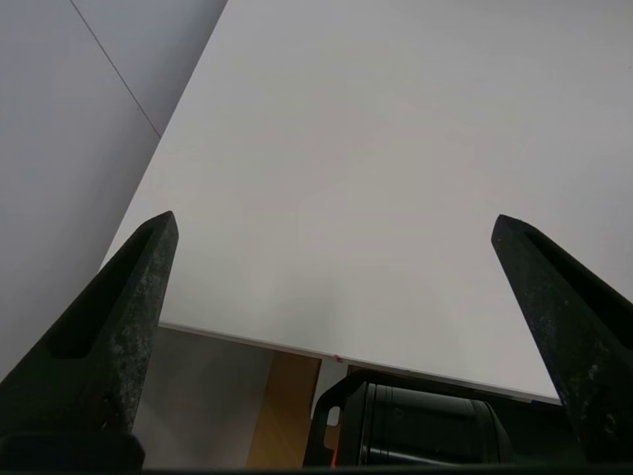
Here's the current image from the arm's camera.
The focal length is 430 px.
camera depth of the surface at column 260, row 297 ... 30.4 cm
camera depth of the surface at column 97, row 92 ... 35.4 cm
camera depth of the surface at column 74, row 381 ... 6.7 cm
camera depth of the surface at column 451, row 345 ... 27.1 cm
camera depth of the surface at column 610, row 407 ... 7.8 cm
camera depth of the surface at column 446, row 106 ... 37.2 cm
